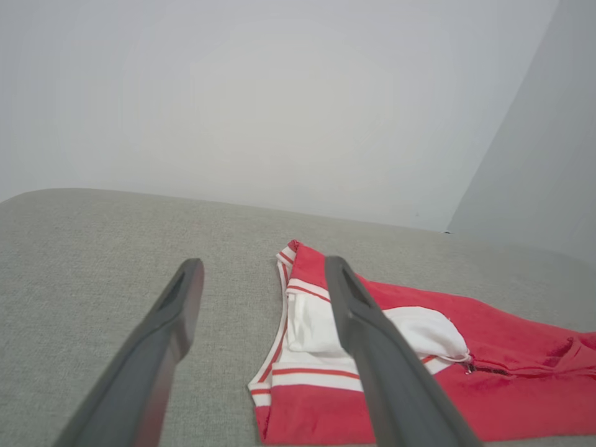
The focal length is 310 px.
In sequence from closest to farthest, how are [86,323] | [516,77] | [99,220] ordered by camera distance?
[86,323] → [99,220] → [516,77]

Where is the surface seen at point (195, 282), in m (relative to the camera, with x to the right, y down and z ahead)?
(-0.031, 0.018, 0.091)

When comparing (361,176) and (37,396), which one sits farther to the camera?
(361,176)

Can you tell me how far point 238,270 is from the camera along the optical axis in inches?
12.93

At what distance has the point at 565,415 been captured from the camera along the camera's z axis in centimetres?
26.5

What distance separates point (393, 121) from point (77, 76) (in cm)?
63.6

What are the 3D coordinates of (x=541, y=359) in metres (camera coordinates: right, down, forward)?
(0.233, 0.130, 0.309)

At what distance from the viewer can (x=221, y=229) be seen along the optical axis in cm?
39.7

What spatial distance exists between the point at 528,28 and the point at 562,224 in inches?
17.42

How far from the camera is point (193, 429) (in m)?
0.192

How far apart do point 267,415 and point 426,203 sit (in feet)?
2.260

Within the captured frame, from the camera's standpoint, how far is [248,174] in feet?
2.190

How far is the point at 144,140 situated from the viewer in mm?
598

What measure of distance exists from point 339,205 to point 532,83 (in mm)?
477

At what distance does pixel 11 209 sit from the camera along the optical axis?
0.364m

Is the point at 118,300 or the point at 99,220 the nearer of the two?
the point at 118,300

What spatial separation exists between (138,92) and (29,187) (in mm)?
341

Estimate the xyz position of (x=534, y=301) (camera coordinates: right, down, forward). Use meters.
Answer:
(0.290, 0.096, 0.396)

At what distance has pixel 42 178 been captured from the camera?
0.603 m

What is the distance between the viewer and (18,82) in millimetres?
509

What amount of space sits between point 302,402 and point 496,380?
175 mm

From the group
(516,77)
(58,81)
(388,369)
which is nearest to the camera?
(388,369)
